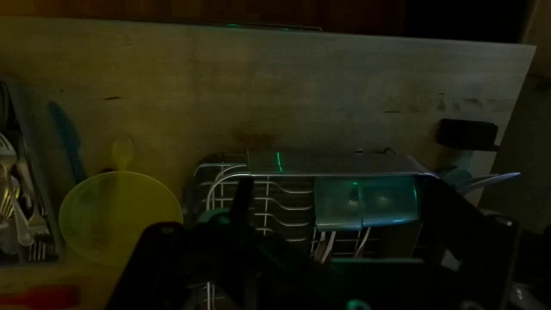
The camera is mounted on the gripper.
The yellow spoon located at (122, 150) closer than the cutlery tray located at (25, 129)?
no
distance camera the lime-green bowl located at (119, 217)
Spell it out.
fifty-four centimetres
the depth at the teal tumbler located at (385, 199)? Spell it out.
forty-seven centimetres
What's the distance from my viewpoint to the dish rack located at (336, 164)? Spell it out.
forty-eight centimetres
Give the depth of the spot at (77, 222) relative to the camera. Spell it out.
fifty-two centimetres
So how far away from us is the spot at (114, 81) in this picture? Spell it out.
forty-six centimetres
